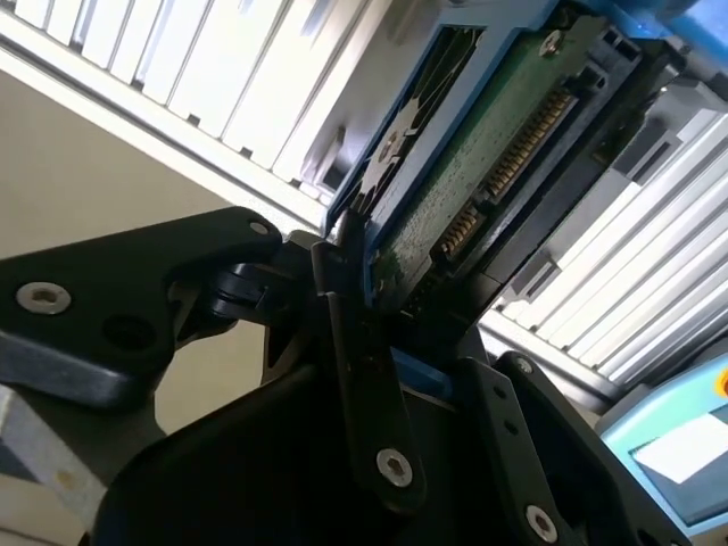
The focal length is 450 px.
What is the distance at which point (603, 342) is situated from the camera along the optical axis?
39.8 centimetres

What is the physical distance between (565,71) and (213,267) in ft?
0.273

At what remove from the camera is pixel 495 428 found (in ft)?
0.278

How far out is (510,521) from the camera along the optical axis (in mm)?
67

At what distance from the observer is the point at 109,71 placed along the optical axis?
30.3 centimetres

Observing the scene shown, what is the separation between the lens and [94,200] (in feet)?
1.167

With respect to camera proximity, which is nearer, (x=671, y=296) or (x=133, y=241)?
(x=133, y=241)

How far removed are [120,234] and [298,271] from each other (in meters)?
0.043

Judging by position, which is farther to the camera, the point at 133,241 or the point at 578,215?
the point at 578,215

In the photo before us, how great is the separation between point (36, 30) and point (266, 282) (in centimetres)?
30.4

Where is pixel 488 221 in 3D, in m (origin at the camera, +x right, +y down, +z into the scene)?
(0.029, -0.011, 0.103)

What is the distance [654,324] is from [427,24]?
12.16 inches

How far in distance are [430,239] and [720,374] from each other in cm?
38.0

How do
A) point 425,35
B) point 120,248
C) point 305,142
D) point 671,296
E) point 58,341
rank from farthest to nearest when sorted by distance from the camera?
point 671,296, point 305,142, point 425,35, point 120,248, point 58,341

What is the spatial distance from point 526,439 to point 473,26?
119mm

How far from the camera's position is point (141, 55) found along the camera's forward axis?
296mm

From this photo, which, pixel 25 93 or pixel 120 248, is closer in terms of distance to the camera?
pixel 120 248

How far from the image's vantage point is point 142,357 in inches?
2.60

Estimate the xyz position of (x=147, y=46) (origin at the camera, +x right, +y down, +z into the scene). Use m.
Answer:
(-0.141, -0.148, 0.293)

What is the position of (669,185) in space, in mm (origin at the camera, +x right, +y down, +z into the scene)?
(220, -61, 320)

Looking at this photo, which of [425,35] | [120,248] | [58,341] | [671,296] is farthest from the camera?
[671,296]

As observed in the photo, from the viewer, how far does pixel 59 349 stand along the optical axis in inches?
2.41

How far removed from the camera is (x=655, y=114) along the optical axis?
0.279 m
